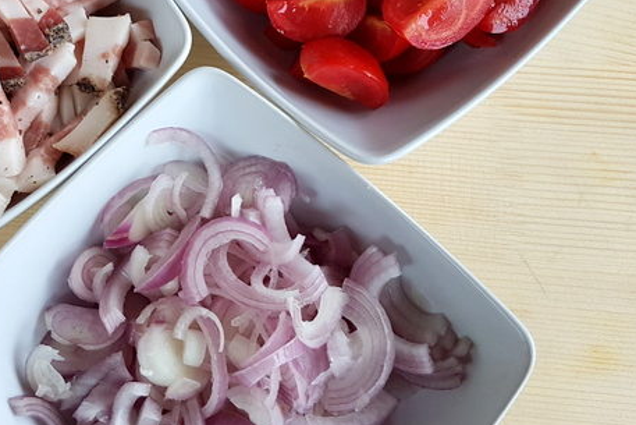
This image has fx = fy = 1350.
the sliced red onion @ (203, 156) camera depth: 386 millimeters
